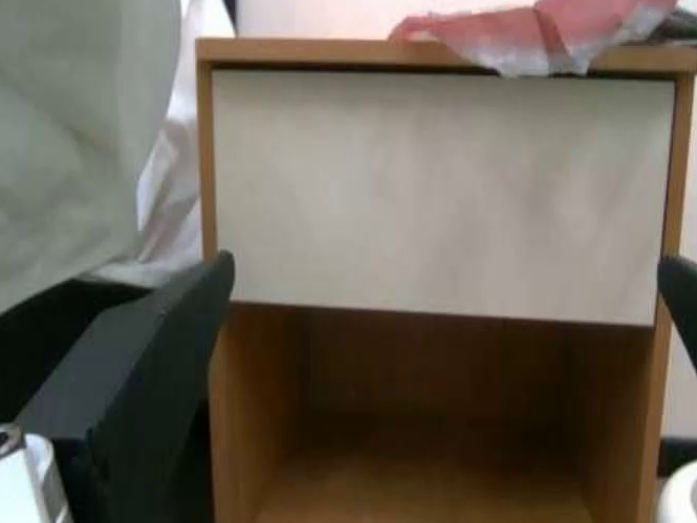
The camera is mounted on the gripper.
Depth estimate for the spot at (578,284), please. Answer in cm.
Answer: approx. 40.0 cm
The bag near (565,24) is how far from the camera (cm)?
Answer: approx. 26.2 cm
In terms of distance from the camera, does the spot at (564,464) exceed the spot at (422,64)? True or false?
Answer: true
Looking at this photo, what's the depth of the spot at (297,298) (cm)?
Answer: approx. 44.5 cm
How long would a straight line from the bag near (565,24) to the spot at (474,109) be (cm)?
Answer: approx. 13.0 cm
how far is it the spot at (297,298) to the spot at (422,64)
Answer in cm.
Answer: approx. 17.9 cm
Tell me how far it is between the spot at (220,402) and the spot at (652,306). Answer in cm.
Answer: approx. 37.5 cm
